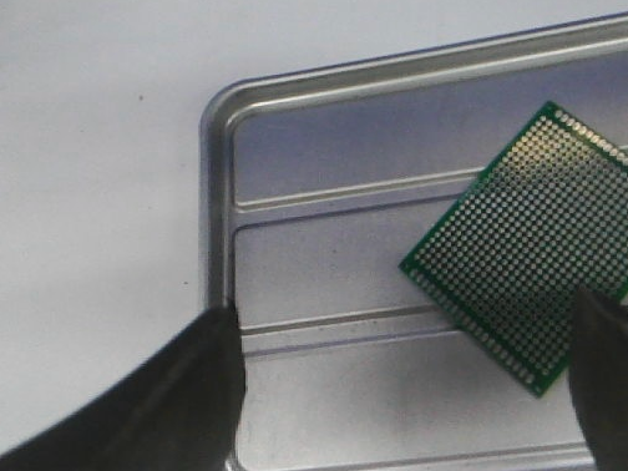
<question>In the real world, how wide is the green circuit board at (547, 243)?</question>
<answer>The green circuit board at (547, 243): about 8.2 cm.</answer>
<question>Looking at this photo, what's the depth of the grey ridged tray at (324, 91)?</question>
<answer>Approximately 23.6 cm.</answer>
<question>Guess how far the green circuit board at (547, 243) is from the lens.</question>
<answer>About 20.4 cm.</answer>
